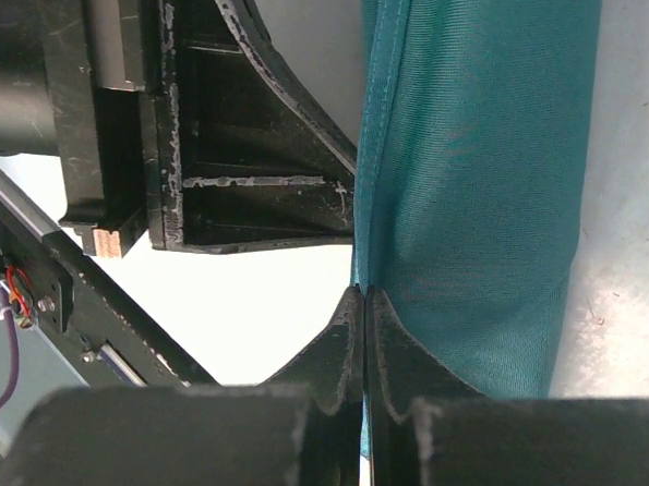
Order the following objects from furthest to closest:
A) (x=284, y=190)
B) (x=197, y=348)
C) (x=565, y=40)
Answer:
(x=197, y=348) > (x=284, y=190) > (x=565, y=40)

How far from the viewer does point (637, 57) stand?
11.8 cm

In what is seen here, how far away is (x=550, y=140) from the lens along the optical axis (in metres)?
0.130

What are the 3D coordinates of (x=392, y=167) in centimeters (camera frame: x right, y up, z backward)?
(2.1, 2.3, -14.2)

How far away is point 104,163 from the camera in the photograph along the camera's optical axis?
131 millimetres

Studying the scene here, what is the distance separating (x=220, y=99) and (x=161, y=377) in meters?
0.263

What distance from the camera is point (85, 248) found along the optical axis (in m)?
0.135

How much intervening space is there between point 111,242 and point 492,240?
0.109 meters

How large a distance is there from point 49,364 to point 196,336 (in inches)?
10.56

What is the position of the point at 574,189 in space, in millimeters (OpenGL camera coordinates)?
(76, 16, -136)

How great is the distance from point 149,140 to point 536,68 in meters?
0.110

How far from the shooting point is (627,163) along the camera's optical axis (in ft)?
0.419

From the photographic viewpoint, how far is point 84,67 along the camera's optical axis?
0.392 ft

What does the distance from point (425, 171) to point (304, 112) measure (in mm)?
41

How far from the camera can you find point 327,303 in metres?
0.224

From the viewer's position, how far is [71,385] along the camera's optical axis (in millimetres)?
475

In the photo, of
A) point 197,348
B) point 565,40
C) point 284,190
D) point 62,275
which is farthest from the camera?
point 62,275

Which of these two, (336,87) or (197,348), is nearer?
(336,87)

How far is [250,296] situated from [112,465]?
22.9cm

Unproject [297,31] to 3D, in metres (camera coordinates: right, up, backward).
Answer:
(-0.010, 0.082, -0.183)

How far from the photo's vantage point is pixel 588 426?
30mm

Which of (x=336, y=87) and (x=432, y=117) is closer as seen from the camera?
(x=432, y=117)

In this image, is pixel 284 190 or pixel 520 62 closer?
pixel 520 62
